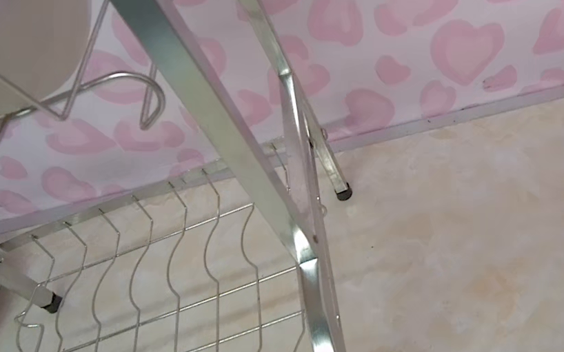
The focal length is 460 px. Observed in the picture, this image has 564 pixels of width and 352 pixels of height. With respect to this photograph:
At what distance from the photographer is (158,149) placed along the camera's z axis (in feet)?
1.89

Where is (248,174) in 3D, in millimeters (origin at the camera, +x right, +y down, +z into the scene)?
(-12, -1, 204)

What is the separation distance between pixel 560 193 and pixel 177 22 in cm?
34.7

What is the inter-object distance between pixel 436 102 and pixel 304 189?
0.27m

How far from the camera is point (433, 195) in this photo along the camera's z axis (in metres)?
0.42

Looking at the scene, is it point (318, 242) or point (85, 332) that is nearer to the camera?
point (318, 242)

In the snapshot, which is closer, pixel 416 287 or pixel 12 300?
pixel 416 287

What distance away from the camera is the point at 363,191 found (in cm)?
45.3

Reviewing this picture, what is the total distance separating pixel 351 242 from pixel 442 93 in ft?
0.61

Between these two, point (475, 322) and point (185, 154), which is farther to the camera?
point (185, 154)

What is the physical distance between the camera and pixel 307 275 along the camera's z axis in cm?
24.2

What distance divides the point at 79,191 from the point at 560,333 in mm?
561

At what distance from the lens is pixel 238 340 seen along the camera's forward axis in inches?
16.27

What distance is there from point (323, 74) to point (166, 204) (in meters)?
0.23

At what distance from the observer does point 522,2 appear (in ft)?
1.29

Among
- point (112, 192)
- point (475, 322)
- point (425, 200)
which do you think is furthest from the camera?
point (112, 192)

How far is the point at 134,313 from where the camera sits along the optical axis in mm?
480

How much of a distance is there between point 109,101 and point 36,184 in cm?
17.3

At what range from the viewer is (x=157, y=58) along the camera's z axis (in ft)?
0.52

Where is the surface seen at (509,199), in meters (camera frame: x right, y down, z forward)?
(0.203, 0.020, 0.379)

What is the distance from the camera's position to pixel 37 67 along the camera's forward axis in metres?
0.17

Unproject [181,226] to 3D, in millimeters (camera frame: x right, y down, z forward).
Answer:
(-99, 51, 527)

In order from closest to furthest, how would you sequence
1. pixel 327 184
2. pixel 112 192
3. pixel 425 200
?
1. pixel 425 200
2. pixel 327 184
3. pixel 112 192
